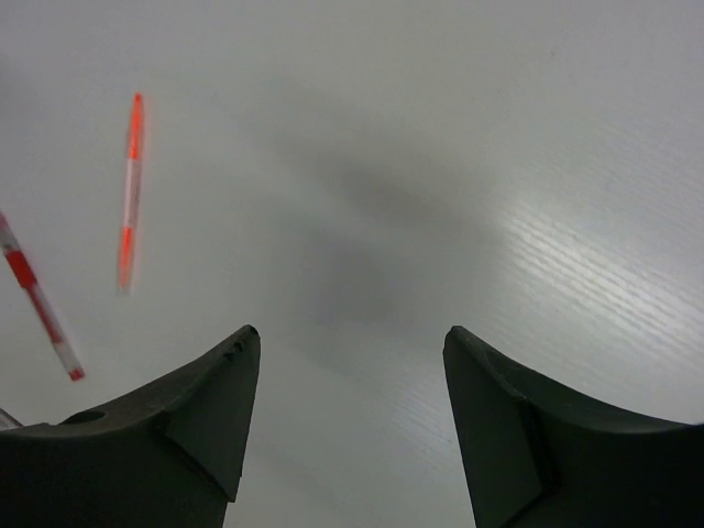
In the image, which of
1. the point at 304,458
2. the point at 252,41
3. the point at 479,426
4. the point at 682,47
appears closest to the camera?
the point at 479,426

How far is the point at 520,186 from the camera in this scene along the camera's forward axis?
0.244 m

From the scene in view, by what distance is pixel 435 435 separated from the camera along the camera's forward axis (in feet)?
0.891

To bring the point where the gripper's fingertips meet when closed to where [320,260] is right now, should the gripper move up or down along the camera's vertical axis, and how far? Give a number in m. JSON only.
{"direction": "up", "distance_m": 0.028}

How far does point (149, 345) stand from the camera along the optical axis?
1.046 ft

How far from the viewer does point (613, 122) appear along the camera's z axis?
0.229 metres

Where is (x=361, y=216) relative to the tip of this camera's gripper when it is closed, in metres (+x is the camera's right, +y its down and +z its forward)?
(0.004, -0.055, 0.120)

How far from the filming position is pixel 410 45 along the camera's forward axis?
0.251 metres

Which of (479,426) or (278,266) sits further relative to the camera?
(278,266)

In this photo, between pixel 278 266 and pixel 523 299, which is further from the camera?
pixel 278 266

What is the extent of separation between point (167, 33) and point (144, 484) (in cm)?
30.8

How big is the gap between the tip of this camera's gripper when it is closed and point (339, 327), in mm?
132

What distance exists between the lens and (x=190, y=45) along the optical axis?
28.6cm

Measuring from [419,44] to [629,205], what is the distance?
0.147 m

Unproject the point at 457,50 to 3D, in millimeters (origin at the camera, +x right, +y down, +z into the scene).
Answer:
(57, -124, 245)

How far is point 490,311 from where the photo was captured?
0.255 meters

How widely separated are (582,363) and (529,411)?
0.197m

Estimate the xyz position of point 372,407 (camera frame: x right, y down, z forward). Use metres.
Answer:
(0.010, 0.091, 0.280)

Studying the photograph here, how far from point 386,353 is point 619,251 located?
145 mm

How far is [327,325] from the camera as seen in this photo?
28.2cm

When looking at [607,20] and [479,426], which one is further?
[607,20]

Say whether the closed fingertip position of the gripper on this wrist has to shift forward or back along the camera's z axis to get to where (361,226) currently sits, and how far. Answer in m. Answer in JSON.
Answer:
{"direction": "forward", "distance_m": 0.120}

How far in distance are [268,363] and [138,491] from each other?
0.768 feet

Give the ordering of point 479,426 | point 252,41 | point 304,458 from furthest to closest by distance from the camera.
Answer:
1. point 304,458
2. point 252,41
3. point 479,426

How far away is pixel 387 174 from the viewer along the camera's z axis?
0.859ft

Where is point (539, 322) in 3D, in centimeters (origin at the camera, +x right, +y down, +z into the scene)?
(10.5, 3.2, 24.9)

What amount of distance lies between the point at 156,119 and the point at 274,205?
0.106 meters
